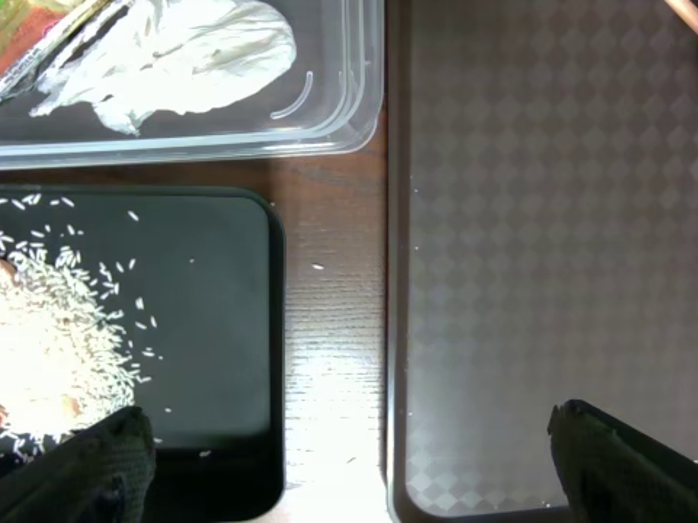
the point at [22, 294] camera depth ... 10.0 in
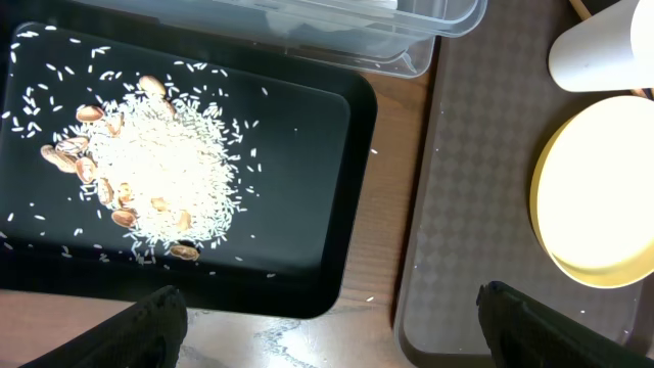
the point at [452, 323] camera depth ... 12.5 in
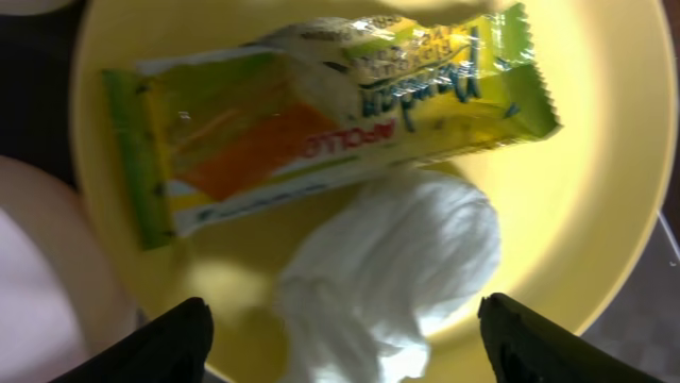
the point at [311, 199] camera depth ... 4.7 in
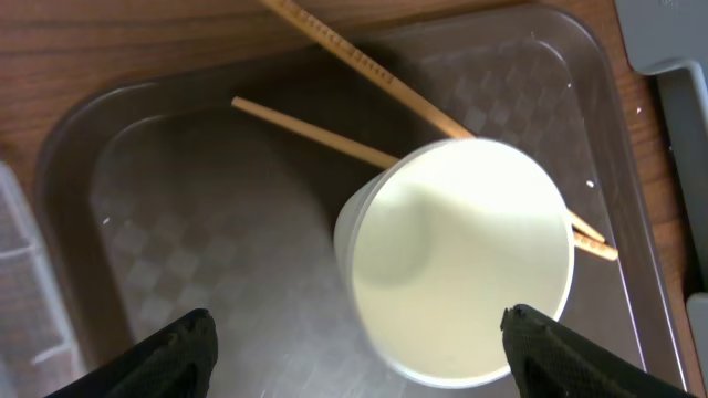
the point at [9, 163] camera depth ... 5.9 in
